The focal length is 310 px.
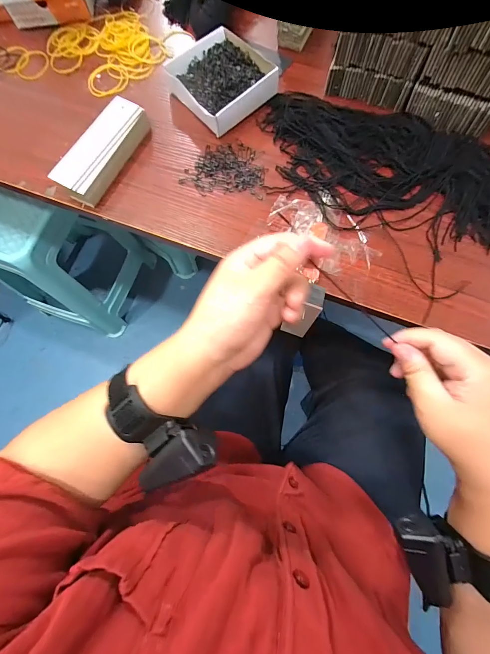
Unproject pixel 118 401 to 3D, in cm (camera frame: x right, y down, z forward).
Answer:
(-9.9, 5.8, 23.9)

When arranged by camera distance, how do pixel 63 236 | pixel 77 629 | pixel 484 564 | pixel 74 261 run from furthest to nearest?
pixel 74 261
pixel 63 236
pixel 484 564
pixel 77 629

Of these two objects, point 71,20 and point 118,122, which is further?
point 71,20

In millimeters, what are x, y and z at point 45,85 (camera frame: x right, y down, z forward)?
(-262, -318, 405)

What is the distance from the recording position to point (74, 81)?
1.320 feet

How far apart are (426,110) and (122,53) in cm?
39.1

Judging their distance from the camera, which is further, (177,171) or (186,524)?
(177,171)

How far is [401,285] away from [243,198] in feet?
0.627

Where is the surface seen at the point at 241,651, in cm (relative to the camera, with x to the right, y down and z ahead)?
(-0.2, 17.0, 16.2)

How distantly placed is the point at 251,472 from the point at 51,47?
0.615 metres

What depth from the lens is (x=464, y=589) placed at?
245mm

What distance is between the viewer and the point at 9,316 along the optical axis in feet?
3.640

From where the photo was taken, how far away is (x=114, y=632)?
15.2 centimetres

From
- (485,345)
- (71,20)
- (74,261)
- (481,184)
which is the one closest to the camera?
(485,345)

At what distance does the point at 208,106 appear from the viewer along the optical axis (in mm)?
366

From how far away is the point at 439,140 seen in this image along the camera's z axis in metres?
0.326

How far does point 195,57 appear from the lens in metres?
0.378

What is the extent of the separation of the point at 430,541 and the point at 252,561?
0.140 metres

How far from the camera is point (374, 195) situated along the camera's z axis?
33.1 cm

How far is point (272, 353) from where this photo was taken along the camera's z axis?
0.521 meters

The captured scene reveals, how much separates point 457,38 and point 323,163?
150 millimetres

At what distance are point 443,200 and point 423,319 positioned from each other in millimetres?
134

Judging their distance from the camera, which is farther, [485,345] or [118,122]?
[118,122]
